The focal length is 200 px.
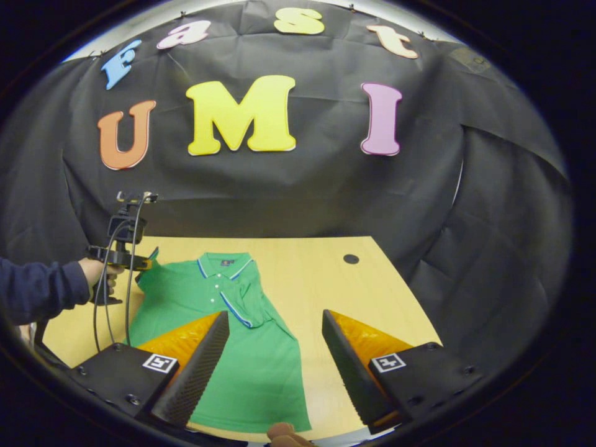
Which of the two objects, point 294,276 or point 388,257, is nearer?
point 294,276

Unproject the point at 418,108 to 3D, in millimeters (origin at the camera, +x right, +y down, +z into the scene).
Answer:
(469, -481, 520)

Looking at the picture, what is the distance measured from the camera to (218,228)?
0.705 metres

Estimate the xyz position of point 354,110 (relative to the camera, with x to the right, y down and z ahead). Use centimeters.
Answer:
(19.7, -41.5, 53.4)

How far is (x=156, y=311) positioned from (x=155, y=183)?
0.496 metres

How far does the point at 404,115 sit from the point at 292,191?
531 millimetres

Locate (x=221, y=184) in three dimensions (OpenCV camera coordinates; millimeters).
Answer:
(-250, -150, 614)

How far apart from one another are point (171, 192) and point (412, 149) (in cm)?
89.2

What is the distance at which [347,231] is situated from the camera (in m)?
0.767

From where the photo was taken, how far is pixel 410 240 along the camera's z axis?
2.633 ft

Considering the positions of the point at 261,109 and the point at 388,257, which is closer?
the point at 261,109

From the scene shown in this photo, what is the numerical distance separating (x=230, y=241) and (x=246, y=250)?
91 mm

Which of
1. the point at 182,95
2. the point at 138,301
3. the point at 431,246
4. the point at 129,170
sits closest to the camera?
the point at 138,301

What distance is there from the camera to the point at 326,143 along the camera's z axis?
58.6cm

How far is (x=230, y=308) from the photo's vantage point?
0.415 metres

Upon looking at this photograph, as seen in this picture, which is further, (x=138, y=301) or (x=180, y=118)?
(x=180, y=118)

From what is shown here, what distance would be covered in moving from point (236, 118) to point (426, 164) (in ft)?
2.322

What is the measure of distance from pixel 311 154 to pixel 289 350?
0.604 m

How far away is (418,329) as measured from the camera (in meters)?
0.361

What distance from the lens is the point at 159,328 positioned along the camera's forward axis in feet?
1.020

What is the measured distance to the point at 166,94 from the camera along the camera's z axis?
1.388 ft

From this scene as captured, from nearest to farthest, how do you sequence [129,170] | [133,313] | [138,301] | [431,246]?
[133,313] < [138,301] < [129,170] < [431,246]

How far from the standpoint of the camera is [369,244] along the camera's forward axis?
2.446 ft
